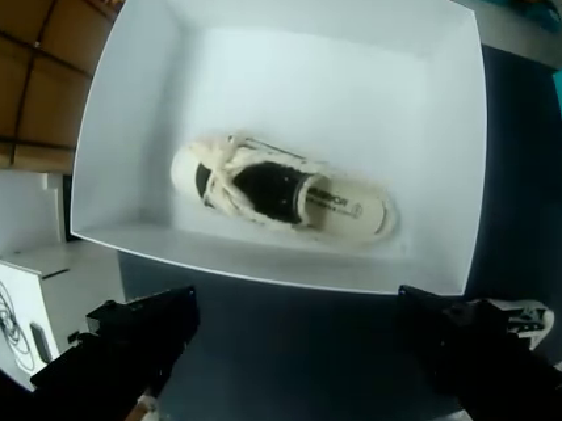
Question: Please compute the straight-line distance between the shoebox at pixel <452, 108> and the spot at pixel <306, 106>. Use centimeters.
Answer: around 17.8 centimeters

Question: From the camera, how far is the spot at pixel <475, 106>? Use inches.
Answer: around 7.9 inches

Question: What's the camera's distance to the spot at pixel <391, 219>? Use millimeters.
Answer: around 311 millimeters

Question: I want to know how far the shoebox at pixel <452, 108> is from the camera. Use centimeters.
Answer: around 24.8 centimeters

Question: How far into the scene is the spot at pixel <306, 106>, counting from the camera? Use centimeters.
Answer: around 33.2 centimeters

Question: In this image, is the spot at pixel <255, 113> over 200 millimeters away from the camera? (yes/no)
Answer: yes

